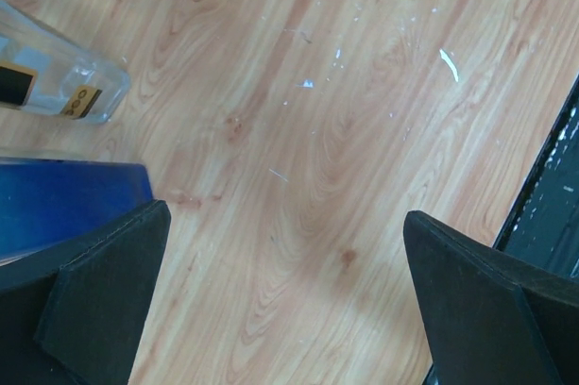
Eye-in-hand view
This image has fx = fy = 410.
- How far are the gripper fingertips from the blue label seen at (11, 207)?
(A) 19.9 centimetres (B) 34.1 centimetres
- (A)
